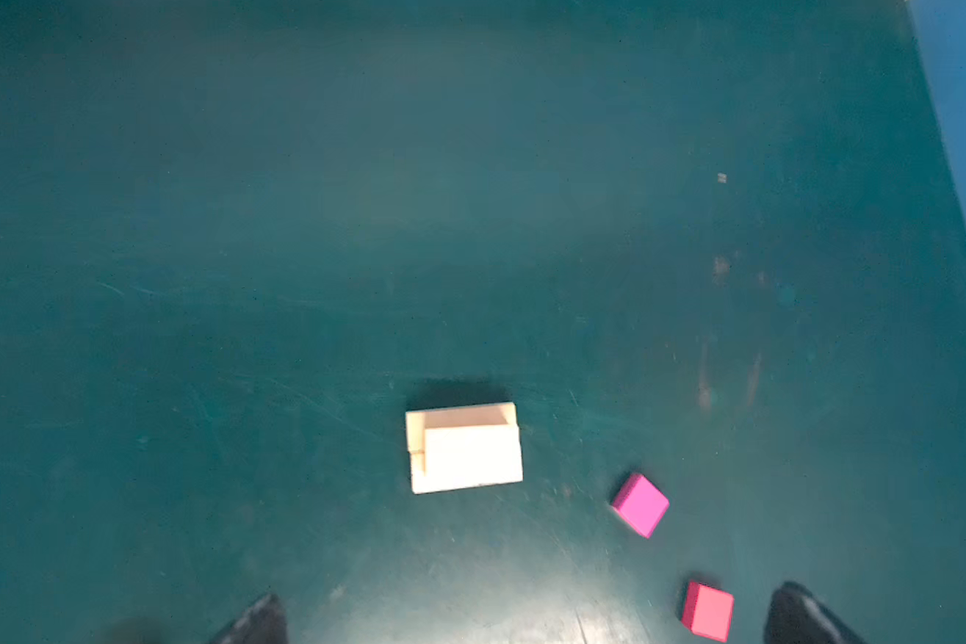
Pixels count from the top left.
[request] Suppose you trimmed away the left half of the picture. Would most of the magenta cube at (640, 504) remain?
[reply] yes
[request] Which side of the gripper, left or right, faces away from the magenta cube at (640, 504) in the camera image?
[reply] left
